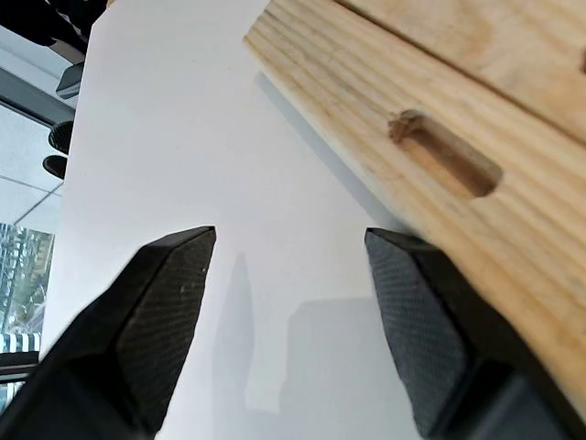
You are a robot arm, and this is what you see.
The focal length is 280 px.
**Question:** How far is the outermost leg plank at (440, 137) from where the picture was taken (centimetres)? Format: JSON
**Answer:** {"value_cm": 8.4}

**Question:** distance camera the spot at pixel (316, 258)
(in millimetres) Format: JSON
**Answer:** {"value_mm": 105}

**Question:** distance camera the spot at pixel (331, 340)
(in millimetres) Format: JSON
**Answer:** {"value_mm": 93}

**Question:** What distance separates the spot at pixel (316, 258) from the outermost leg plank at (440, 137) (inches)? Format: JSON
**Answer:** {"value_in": 2.2}

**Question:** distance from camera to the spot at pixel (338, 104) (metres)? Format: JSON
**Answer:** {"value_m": 0.101}

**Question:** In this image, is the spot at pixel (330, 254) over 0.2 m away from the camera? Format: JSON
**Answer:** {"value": false}

